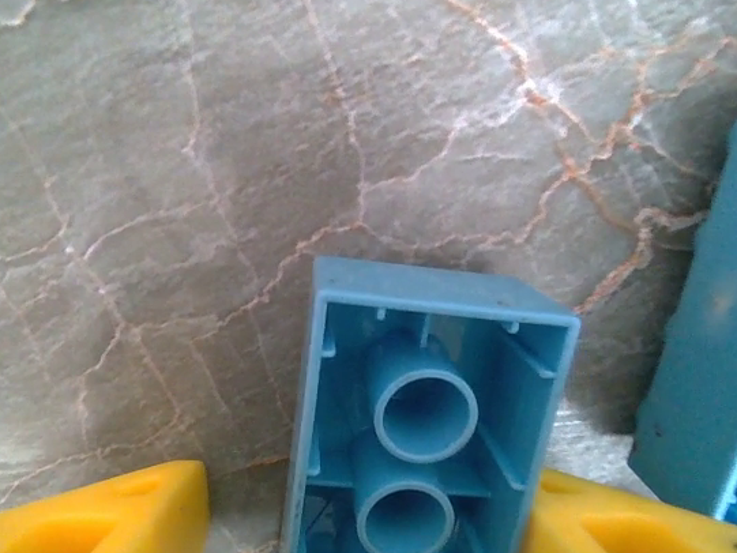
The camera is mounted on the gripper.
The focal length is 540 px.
| lens-to-pixel 484,500 distance | 7.7 centimeters |
| est. distance the upturned blue brick at 427,421 to the worktop at 115,161 | 5.8 centimeters |
| the upturned blue brick at 427,421 z distance from camera | 7.4 centimeters |
| the worktop at 115,161 z-depth | 7.6 centimeters |
| pixel 707,382 ↔ pixel 556,273 distance | 2.6 centimeters |
